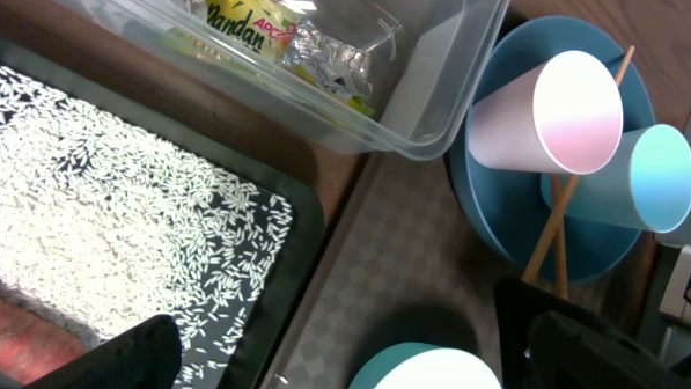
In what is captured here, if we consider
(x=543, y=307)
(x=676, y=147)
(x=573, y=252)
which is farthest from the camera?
(x=573, y=252)

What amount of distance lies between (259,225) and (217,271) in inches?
1.55

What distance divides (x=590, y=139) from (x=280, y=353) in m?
0.25

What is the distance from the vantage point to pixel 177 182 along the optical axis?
23.2 centimetres

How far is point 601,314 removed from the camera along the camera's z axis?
0.36 metres

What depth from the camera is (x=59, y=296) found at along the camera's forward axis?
20.8 cm

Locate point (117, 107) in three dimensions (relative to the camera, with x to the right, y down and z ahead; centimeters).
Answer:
(-13.3, -5.1, 22.1)

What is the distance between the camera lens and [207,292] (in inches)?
9.31

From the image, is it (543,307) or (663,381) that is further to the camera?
(543,307)

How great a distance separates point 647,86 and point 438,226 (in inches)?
11.71

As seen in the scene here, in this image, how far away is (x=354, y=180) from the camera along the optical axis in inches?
10.78

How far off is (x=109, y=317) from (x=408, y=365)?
180 millimetres

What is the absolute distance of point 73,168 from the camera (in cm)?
21.3

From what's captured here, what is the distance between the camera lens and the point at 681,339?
1.084 feet

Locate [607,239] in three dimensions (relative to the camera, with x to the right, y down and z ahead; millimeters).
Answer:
(221, 38, 310)

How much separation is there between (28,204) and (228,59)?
0.14 metres

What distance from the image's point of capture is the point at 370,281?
10.80 inches

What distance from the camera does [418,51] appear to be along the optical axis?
0.27 m

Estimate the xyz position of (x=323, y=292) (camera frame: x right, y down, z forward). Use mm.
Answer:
(-15, 68, 262)

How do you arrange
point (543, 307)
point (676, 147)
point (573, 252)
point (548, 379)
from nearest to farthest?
1. point (548, 379)
2. point (543, 307)
3. point (676, 147)
4. point (573, 252)

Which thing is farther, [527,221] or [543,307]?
[527,221]

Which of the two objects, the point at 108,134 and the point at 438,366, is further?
the point at 438,366

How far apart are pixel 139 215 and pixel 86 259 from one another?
0.119 feet
